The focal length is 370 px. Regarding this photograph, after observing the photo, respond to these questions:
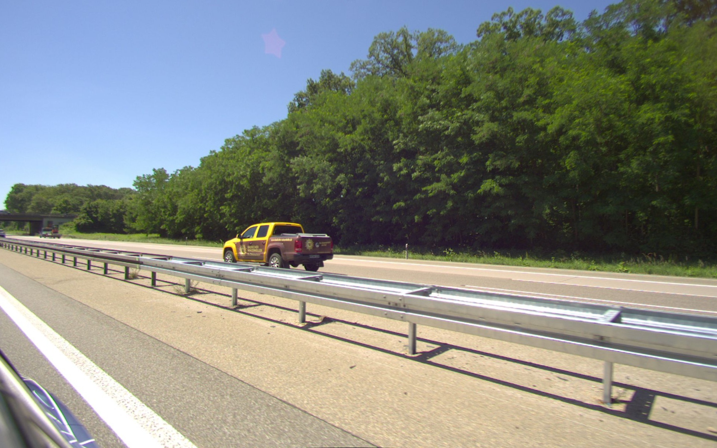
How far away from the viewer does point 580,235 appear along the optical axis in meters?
26.4

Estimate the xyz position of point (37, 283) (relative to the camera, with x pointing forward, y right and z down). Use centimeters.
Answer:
(1020, -865, 160)

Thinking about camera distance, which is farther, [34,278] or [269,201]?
[269,201]

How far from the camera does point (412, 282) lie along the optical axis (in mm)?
11506

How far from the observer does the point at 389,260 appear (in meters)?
11.4

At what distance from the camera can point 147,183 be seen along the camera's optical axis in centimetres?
6952

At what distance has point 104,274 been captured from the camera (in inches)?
479

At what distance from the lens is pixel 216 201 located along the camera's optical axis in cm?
4978

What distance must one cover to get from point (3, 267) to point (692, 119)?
111 feet

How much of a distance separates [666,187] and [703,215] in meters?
2.65

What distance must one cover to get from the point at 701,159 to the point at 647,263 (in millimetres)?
8148

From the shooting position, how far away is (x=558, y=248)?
1061 inches

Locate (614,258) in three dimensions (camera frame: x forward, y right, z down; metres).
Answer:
(22.75, 15.98, 2.09)

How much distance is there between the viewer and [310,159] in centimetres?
3367

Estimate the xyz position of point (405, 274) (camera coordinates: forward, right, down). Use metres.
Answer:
(14.03, 1.98, 1.90)

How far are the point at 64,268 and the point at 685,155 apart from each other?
1137 inches

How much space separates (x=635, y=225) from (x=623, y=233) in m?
2.28

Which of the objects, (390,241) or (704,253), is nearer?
(390,241)

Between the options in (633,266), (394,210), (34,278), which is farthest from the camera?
(394,210)

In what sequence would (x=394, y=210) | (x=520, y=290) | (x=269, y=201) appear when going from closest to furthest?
(x=520, y=290), (x=394, y=210), (x=269, y=201)

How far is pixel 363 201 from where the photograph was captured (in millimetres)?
33216

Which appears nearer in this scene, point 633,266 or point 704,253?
point 633,266

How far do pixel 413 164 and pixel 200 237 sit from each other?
135 feet
